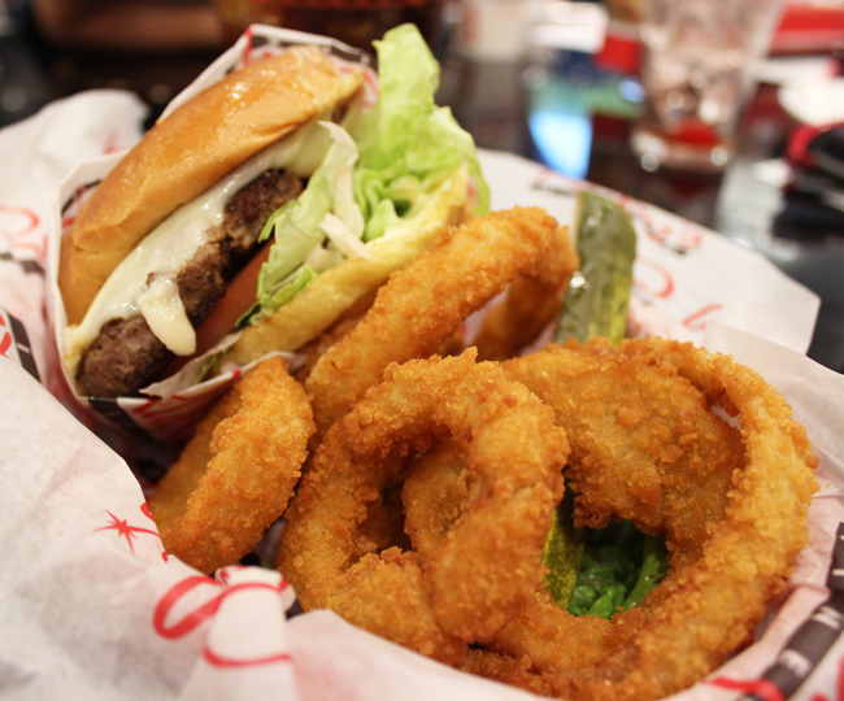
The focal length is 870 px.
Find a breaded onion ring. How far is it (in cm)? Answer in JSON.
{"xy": [671, 505], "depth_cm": 19.6}
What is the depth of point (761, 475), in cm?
17.7
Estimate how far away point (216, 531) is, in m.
0.190
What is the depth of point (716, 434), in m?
0.196
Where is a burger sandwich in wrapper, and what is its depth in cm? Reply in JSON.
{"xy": [260, 216], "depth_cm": 22.2}
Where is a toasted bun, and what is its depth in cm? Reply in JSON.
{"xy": [191, 160], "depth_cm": 21.1}
